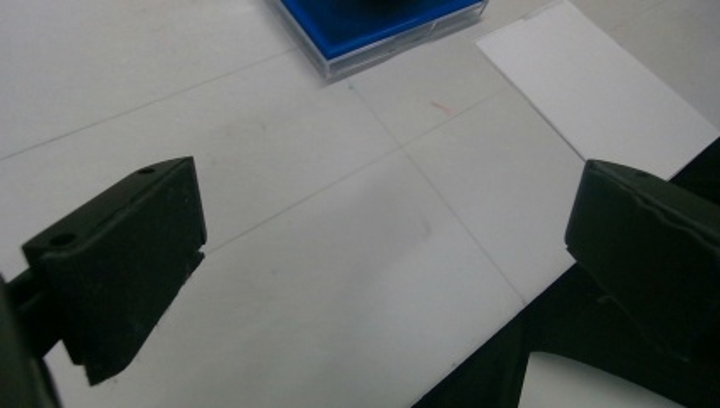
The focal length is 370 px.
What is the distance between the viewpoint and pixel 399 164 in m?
0.208

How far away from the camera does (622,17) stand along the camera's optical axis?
296mm

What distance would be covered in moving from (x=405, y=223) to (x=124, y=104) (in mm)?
164

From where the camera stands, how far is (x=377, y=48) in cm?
23.3

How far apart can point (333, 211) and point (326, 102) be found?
0.230 feet

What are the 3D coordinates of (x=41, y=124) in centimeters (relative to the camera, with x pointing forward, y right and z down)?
(18.5, -16.1, -4.0)

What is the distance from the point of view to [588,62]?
0.876 ft

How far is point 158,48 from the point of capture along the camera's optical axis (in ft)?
0.711

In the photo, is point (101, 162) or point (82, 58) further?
point (82, 58)

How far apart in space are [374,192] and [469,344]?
0.088 m

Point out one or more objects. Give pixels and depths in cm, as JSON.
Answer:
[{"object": "paper", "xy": [595, 94], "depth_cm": 25.4}, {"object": "blue case", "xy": [382, 26], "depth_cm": 23.0}]

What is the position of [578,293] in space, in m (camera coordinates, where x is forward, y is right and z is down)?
(0.194, 0.115, 0.047)

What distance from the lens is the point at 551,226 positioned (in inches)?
8.10

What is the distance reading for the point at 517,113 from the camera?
0.775 feet

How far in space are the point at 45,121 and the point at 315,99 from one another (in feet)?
0.456

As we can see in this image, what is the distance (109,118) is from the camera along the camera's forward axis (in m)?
0.193

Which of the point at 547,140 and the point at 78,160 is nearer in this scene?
the point at 78,160

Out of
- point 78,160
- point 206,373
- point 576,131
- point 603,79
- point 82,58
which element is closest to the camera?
point 206,373
